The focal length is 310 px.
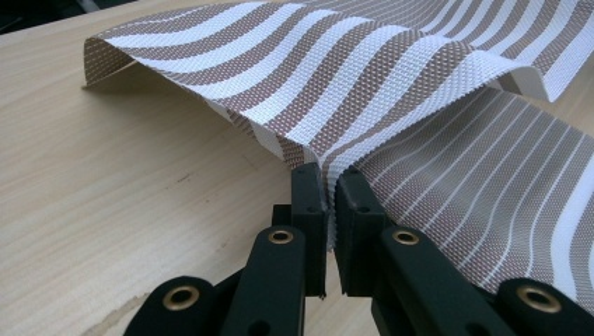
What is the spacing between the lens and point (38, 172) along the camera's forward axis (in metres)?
0.209

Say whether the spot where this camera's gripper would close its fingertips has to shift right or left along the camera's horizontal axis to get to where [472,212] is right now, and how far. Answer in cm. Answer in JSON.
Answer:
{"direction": "right", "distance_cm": 10.5}

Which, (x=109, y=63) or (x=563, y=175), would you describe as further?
(x=109, y=63)

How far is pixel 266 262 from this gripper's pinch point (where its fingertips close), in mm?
54

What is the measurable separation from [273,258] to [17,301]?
0.182 metres

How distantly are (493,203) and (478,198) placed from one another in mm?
12

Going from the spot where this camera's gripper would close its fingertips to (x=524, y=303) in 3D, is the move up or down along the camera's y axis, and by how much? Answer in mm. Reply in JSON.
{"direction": "down", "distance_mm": 17}

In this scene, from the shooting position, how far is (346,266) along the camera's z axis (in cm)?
8.2

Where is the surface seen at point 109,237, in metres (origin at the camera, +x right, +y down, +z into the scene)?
(-0.115, 0.042, 0.185)

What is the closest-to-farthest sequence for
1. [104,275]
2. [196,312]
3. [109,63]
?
1. [196,312]
2. [104,275]
3. [109,63]

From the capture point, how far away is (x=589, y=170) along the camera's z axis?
23.7cm

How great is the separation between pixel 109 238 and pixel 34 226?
48 millimetres

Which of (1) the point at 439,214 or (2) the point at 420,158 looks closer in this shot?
(1) the point at 439,214

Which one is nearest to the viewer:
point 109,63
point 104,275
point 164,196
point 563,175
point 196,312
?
point 196,312

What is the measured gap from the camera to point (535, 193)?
22.0 centimetres

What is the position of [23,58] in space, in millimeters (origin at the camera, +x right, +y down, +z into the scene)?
(-255, -103, 281)

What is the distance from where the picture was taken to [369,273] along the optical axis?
0.081m

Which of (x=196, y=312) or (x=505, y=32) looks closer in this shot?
(x=196, y=312)

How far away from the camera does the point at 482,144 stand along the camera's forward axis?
24.5cm

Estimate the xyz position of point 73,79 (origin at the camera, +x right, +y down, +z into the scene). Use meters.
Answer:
(-0.199, -0.079, 0.268)

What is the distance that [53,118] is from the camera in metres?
0.239

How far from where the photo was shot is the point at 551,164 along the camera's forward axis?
0.238m

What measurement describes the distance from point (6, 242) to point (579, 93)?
0.496 meters

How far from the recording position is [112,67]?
0.261 m

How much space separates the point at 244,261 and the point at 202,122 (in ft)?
0.401

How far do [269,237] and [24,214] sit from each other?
20.4 cm

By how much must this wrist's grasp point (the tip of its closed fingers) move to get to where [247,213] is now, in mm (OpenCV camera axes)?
(-43, 22, 88)
